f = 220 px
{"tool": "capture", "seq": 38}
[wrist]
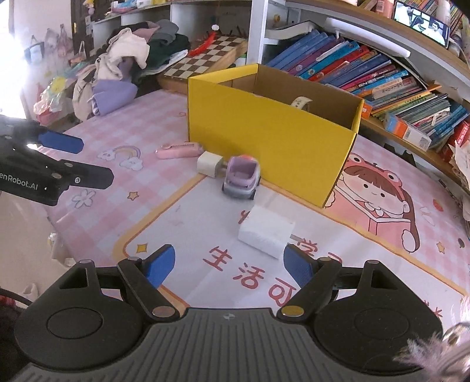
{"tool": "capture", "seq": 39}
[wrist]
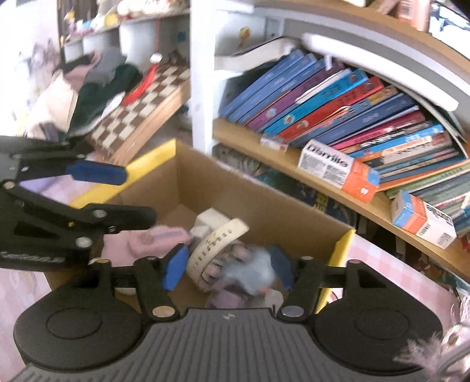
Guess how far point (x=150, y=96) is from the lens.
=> approximately 422 millimeters
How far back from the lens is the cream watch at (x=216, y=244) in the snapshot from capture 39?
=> approximately 205 millimeters
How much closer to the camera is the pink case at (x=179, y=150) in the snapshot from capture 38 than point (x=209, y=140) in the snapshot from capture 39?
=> 121 millimeters
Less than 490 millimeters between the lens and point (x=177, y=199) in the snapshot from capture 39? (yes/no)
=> yes
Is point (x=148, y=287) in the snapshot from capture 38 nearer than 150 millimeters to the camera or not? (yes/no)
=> yes
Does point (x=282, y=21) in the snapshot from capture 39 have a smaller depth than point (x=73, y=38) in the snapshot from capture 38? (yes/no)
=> yes
